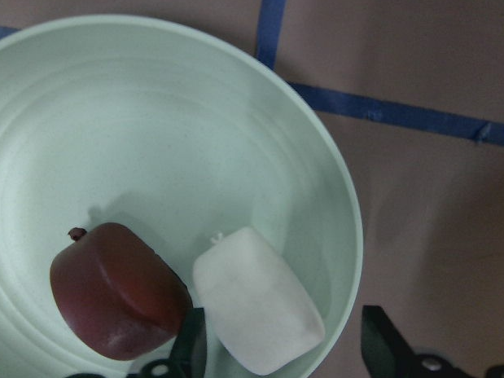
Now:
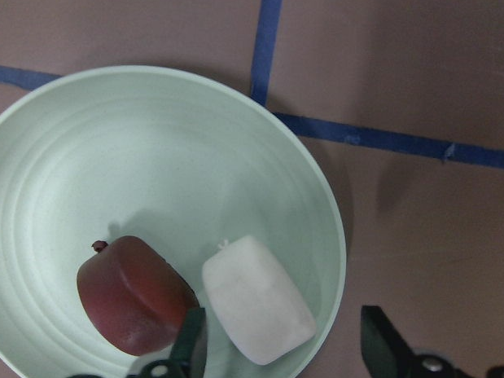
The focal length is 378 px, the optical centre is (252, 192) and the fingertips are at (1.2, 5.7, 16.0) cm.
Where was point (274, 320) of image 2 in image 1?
[276, 326]
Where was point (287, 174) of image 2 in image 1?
[297, 154]
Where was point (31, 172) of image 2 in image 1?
out of view
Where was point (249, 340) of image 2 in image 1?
[247, 349]
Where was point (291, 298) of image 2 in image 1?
[296, 299]
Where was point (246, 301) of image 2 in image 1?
[242, 305]
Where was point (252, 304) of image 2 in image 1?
[250, 308]
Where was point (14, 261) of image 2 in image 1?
out of view
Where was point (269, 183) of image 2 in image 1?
[275, 165]
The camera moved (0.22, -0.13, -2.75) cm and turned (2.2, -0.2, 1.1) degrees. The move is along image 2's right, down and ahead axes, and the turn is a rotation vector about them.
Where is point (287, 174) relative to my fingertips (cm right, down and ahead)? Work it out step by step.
In image 1: (297, 154)
Lens distortion: small, but there's too little parallax to triangulate reliably
Depth by eye ≈ 19.0 cm
Right of the camera = (x - centre x) × depth / focal length = (287 - 252) × 19.0 / 378 = 1.8 cm
Down from the camera = (y - centre y) × depth / focal length = (174 - 192) × 19.0 / 378 = -0.9 cm
From the fingertips = (right, down, depth) - fingertips = (1.8, -0.9, 19.0) - (1.2, 5.7, 16.0) = (0.6, -6.6, 3.0) cm
Between the fingers? no
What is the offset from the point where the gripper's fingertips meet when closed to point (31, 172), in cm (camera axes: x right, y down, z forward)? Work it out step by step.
In image 1: out of view, so can't triangulate
Depth by eye ≈ 19.1 cm
Right of the camera = (x - centre x) × depth / focal length = (31 - 252) × 19.1 / 378 = -11.2 cm
Down from the camera = (y - centre y) × depth / focal length = (172 - 192) × 19.1 / 378 = -1.0 cm
From the fingertips = (right, down, depth) - fingertips = (-11.2, -1.0, 19.1) - (1.2, 5.7, 16.0) = (-12.4, -6.7, 3.1) cm
Between the fingers? no
